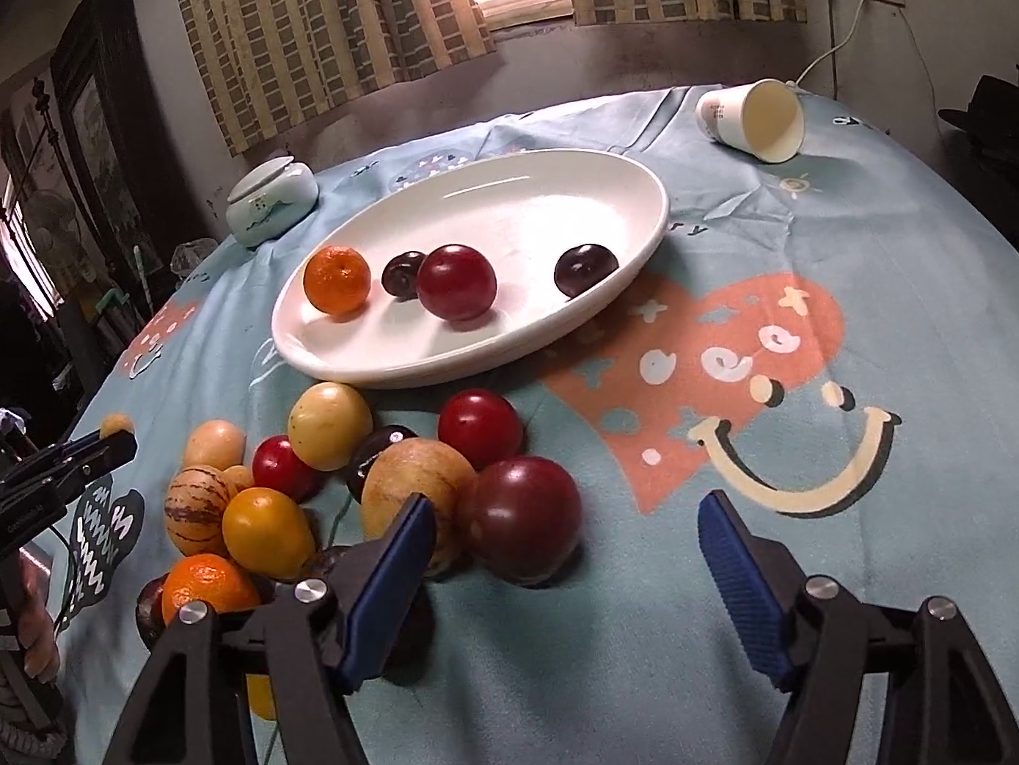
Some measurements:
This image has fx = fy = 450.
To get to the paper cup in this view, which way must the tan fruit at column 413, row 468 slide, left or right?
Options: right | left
right
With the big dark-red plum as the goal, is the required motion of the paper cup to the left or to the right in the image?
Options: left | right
left
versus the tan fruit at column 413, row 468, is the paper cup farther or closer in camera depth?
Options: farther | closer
farther
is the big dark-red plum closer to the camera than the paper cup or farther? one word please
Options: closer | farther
closer
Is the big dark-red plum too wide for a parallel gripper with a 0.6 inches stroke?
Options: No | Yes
Yes
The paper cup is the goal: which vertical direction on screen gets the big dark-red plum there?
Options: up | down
up
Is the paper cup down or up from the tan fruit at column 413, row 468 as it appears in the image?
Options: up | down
up
